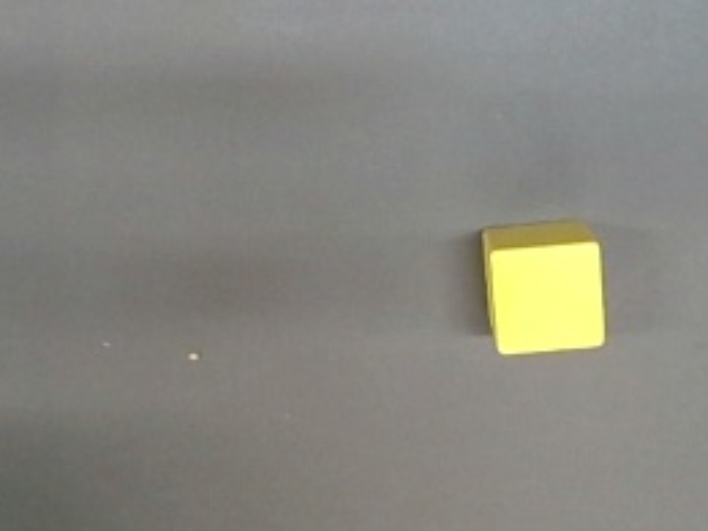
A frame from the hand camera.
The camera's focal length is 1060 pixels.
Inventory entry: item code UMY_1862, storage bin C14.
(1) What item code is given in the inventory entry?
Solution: The item code in the entry is UMY_1862.
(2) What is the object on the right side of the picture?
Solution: It is a yellow block shaped like a cube.
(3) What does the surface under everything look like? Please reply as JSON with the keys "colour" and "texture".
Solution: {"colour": "grey", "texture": "smooth and plain"}
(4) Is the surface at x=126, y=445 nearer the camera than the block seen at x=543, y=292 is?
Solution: no
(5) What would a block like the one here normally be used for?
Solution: A block like this is normally used for stacking and building, often as a toy.
